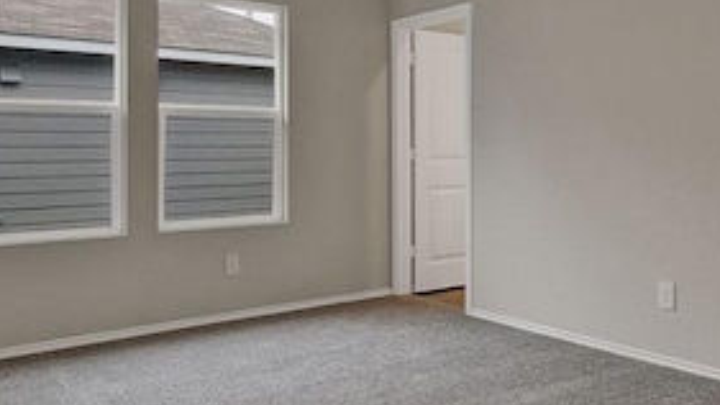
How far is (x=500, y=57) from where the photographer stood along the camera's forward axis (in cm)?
470

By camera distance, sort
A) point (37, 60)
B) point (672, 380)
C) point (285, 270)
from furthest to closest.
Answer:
point (285, 270) → point (37, 60) → point (672, 380)

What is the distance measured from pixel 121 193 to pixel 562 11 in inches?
104

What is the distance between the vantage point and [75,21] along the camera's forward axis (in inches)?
178

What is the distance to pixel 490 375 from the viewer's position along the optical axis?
12.1ft

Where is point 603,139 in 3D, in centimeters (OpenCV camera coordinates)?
(128, -33, 407)

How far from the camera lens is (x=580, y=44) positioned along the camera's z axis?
4185mm

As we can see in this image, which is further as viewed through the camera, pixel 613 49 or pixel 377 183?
pixel 377 183

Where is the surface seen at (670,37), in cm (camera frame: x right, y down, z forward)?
(149, -79, 371)

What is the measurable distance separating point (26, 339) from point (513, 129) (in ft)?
9.48

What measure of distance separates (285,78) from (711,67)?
8.84 ft

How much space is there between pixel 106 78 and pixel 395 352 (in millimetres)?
2210

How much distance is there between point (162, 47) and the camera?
4.81 meters

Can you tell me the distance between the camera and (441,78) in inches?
233

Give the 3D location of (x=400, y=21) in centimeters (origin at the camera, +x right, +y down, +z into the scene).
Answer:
(30, -124, 554)

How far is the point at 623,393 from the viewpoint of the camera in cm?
334

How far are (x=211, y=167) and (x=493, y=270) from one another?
6.01 feet

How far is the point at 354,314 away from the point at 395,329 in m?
0.51

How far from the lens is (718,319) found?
3.50m

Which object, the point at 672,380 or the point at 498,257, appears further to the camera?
the point at 498,257

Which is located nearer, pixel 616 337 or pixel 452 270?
pixel 616 337

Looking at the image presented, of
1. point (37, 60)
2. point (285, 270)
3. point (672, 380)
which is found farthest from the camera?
point (285, 270)

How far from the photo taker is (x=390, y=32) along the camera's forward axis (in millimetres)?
5661
